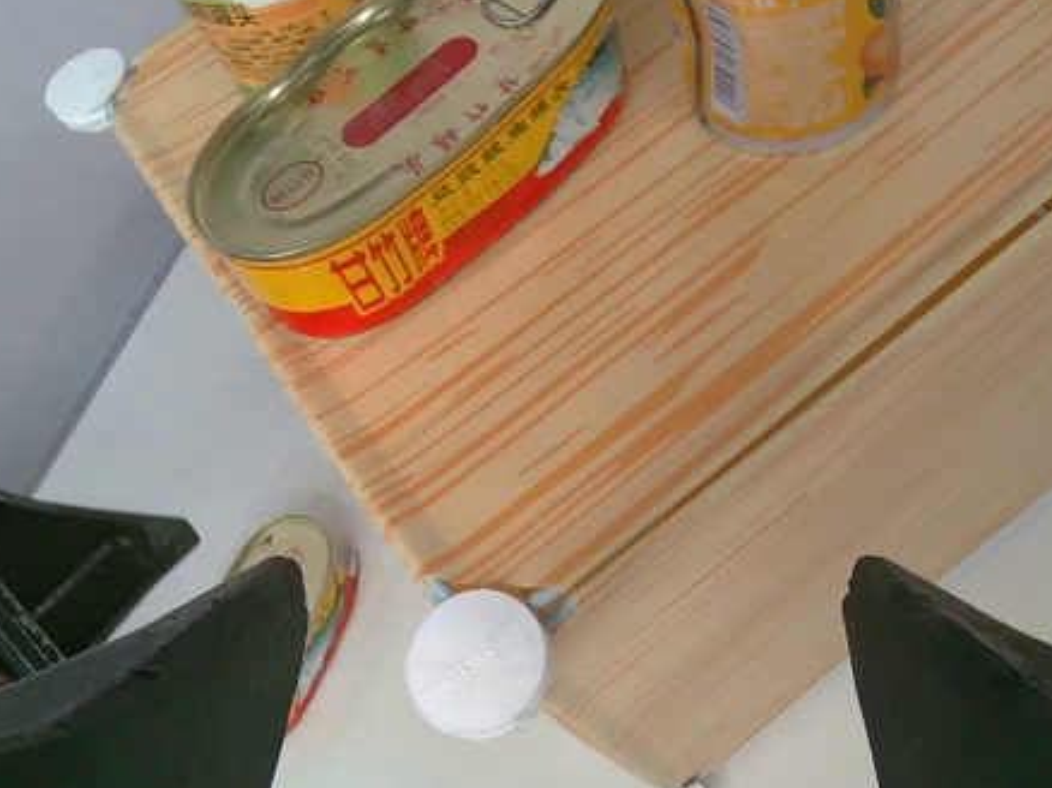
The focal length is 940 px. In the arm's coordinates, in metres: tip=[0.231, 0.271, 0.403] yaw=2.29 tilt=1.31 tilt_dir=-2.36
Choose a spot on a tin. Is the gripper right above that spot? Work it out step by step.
Tin: pixel (457, 97)
Spot straight below the gripper: (756, 783)
Error right in the image ≈ -0.047 m
Error up in the image ≈ 0.161 m
Image right, in the arm's axes = (cos(yaw), sin(yaw)) = (cos(2.29), sin(2.29)) = (-0.659, 0.752)
Image up, in the arm's axes = (-sin(yaw), cos(yaw)) = (-0.752, -0.659)
Move = error right × image right + error up × image up = -0.047 × (-0.659, 0.752) + 0.161 × (-0.752, -0.659) = (-0.090, -0.141) m
Target = tip + move = (0.231, 0.271) + (-0.090, -0.141) = (0.141, 0.130) m
Length of the move = √((-0.090)² + (-0.141)²) = 0.167 m
Lined up (within 0.02 m)? 0.167 ≥ 0.02, so no
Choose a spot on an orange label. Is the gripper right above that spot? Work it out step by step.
Orange label: pixel (786, 42)
Spot straight below the gripper: (756, 783)
Error right in the image ≈ 0.046 m
Error up in the image ≈ 0.155 m
Image right, in the arm's axes = (cos(yaw), sin(yaw)) = (cos(2.29), sin(2.29)) = (-0.659, 0.752)
Image up, in the arm's axes = (-sin(yaw), cos(yaw)) = (-0.752, -0.659)
Move = error right × image right + error up × image up = 0.046 × (-0.659, 0.752) + 0.155 × (-0.752, -0.659) = (-0.147, -0.068) m
Target = tip + move = (0.231, 0.271) + (-0.147, -0.068) = (0.084, 0.203) m
Length of the move = √((-0.147)² + (-0.068)²) = 0.162 m
Lined up (within 0.02 m)? 0.162 ≥ 0.02, so no
